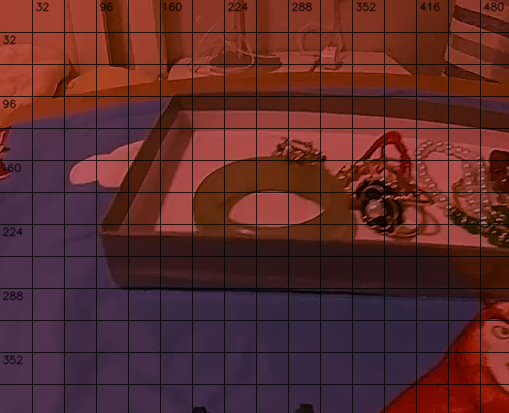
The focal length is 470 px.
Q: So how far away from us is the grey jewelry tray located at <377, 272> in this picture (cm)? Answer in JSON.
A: {"answer_cm": 19.2}
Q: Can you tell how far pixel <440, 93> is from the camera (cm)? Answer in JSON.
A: {"answer_cm": 40.4}
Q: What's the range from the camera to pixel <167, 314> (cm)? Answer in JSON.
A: {"answer_cm": 19.4}
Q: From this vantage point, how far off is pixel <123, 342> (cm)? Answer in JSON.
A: {"answer_cm": 18.1}
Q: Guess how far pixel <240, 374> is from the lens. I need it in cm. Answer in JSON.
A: {"answer_cm": 16.7}
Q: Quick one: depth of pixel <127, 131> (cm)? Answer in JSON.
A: {"answer_cm": 34.6}
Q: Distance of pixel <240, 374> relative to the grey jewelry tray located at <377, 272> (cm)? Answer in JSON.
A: {"answer_cm": 7.2}
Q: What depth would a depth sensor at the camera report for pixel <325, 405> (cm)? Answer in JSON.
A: {"answer_cm": 15.5}
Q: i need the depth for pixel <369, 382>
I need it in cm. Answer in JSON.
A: {"answer_cm": 16.3}
